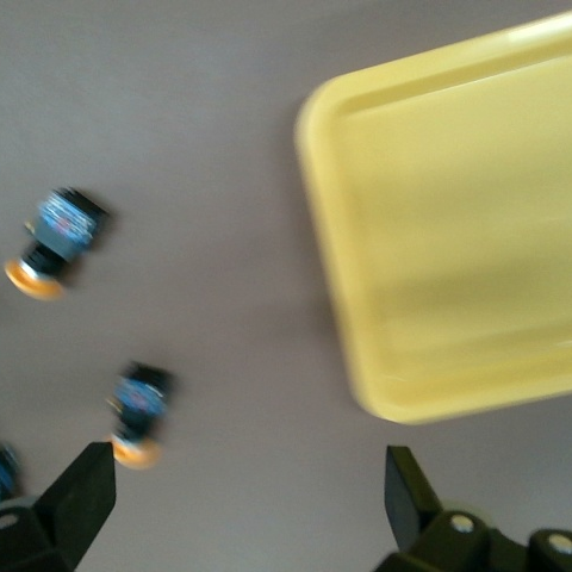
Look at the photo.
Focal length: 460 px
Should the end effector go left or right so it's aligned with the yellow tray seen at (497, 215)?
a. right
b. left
a

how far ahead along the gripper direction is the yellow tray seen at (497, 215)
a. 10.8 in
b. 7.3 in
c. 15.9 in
b

